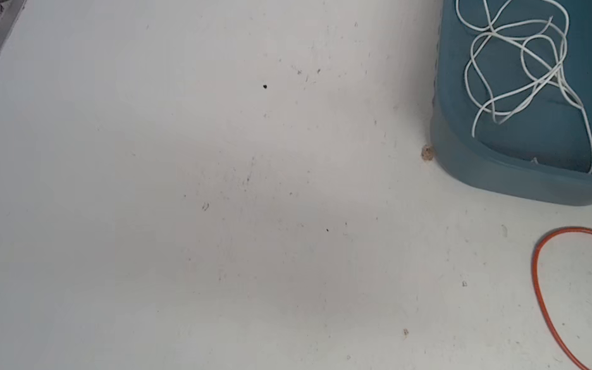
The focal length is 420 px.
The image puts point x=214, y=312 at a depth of 27.3 centimeters.
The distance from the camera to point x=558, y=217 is 29.4 centimeters.
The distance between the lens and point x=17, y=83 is 33.7 centimeters.
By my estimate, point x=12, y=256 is 28.8 centimeters from the camera.
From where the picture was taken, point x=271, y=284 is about 27.9 centimeters away.
